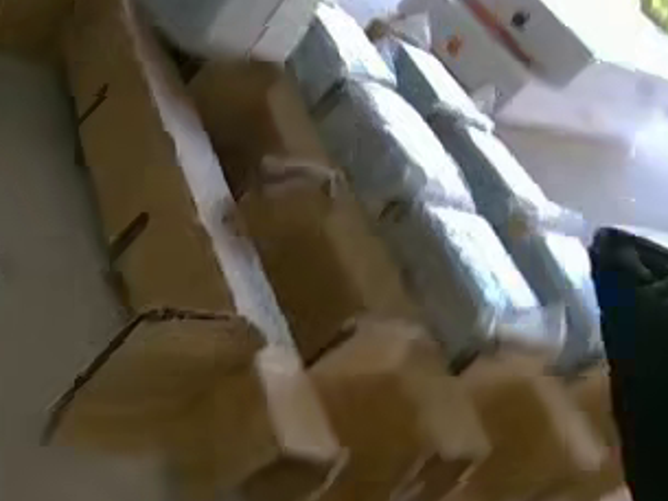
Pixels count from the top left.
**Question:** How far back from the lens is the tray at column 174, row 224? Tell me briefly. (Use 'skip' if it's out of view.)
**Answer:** 20.1 centimeters or so.

